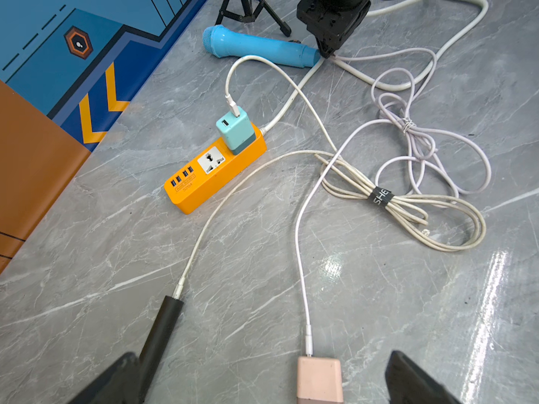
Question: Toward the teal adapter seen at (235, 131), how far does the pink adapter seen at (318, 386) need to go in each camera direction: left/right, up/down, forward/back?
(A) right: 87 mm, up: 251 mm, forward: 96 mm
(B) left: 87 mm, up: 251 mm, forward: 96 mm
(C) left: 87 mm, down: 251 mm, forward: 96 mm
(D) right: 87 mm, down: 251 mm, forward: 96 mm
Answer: B

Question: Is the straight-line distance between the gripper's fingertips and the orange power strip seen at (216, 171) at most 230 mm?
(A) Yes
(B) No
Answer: B

